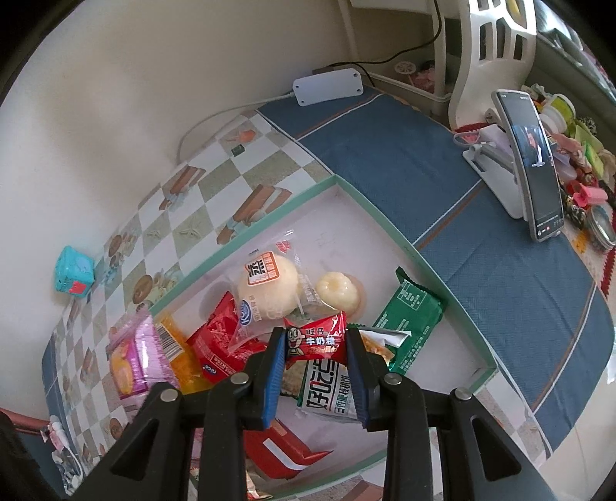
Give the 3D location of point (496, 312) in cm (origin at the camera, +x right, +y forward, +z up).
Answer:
(16.7, 16.6, -3.7)

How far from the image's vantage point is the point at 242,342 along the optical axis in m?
0.167

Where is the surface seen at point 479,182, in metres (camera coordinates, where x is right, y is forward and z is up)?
(0.198, 0.214, 0.104)

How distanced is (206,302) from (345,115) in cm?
32.6

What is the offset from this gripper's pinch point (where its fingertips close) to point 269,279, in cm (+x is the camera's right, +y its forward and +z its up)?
(-3.3, 4.7, 3.0)

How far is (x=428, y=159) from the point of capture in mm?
240

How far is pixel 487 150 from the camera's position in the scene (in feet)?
0.668

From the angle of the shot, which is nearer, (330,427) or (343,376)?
(343,376)

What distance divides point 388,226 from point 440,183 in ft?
0.338

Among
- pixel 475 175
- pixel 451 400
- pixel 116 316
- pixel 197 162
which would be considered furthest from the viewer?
pixel 197 162

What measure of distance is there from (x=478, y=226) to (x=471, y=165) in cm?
9.0

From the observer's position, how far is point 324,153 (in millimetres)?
279

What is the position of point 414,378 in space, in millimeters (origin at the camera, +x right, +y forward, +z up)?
(83, 166, -87)

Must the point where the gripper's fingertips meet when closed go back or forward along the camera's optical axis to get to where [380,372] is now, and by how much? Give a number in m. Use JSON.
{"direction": "back", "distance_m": 0.046}

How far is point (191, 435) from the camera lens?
6.0cm

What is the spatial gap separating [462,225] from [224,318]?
0.241m

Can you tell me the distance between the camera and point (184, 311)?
0.241m

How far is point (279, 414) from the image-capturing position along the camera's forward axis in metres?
0.180

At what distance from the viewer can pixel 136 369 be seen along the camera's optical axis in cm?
10.0

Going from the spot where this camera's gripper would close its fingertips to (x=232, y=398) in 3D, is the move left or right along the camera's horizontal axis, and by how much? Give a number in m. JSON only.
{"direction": "left", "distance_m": 0.027}

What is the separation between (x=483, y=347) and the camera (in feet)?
0.459

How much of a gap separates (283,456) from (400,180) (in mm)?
290

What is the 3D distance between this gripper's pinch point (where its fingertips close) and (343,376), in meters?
0.033

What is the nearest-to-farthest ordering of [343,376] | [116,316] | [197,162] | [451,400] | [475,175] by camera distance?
[451,400] < [343,376] < [475,175] < [116,316] < [197,162]

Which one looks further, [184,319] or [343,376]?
[184,319]

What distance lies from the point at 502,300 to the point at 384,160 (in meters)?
0.203

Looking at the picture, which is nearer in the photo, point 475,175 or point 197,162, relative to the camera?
point 475,175
